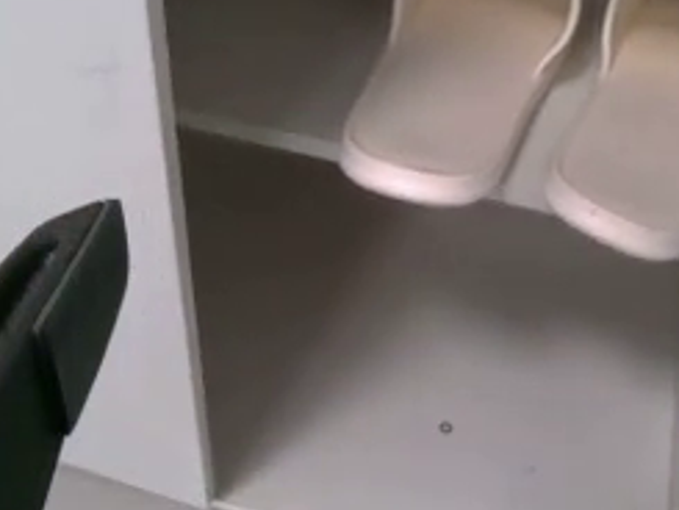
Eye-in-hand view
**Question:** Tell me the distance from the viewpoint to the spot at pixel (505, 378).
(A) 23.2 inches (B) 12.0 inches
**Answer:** (A) 23.2 inches

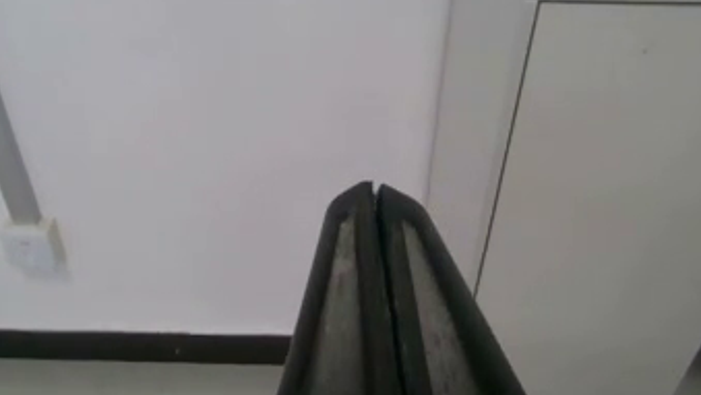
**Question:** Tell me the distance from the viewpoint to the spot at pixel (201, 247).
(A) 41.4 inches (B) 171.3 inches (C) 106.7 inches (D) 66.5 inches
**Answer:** (A) 41.4 inches

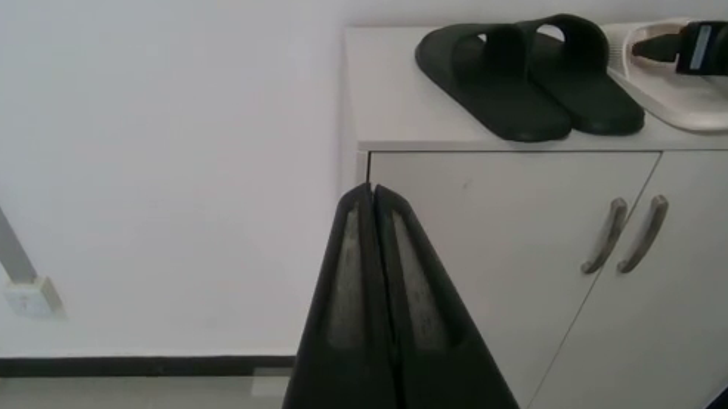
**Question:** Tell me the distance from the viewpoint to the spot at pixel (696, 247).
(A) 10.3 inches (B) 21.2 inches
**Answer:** (B) 21.2 inches

